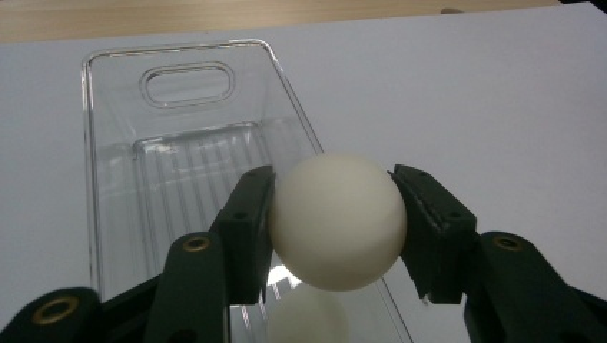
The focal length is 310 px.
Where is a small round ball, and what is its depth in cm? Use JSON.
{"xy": [308, 317], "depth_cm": 14.0}
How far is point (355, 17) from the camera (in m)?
0.370
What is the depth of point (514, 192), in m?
0.255
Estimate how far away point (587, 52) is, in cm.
40.6
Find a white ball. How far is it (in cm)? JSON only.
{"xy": [338, 213], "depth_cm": 6.9}
